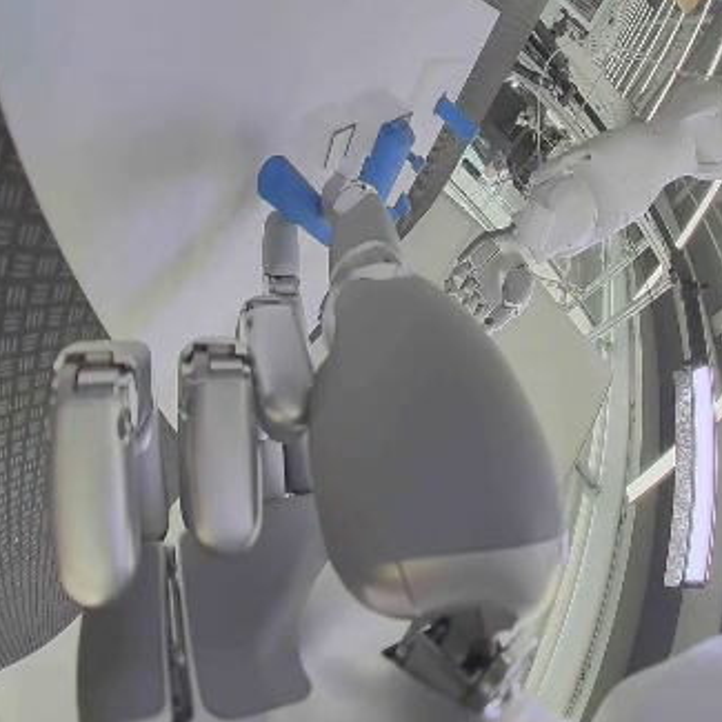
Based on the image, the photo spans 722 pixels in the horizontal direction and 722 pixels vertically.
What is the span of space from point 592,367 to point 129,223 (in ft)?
4.678

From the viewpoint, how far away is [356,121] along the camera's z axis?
5.75 inches

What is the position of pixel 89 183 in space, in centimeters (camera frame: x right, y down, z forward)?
(-7.3, -3.7, 5.3)

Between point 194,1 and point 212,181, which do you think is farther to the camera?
point 212,181

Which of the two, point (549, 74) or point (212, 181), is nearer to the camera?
point (212, 181)

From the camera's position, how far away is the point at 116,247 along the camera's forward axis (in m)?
0.075

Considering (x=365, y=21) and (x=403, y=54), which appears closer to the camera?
(x=365, y=21)

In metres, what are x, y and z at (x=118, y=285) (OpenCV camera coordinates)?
(-0.089, -0.020, 0.086)

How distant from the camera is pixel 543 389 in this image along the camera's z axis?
3.396 ft

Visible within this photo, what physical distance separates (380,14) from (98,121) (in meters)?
0.123

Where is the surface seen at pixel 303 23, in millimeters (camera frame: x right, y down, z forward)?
(-18, -92, 74)

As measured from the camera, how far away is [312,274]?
262 mm

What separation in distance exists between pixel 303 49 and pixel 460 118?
189 millimetres

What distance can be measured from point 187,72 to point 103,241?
5.0cm

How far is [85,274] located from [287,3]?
0.322 feet

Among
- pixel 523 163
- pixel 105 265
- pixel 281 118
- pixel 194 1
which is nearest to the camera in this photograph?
pixel 194 1

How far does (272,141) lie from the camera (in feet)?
0.348

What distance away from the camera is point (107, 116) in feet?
0.152

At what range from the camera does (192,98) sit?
0.064m

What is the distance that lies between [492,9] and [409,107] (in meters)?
0.147

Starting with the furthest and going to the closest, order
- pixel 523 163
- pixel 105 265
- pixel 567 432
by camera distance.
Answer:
pixel 523 163, pixel 567 432, pixel 105 265

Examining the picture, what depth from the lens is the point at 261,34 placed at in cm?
6.6

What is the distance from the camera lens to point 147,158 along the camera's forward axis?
0.213 feet
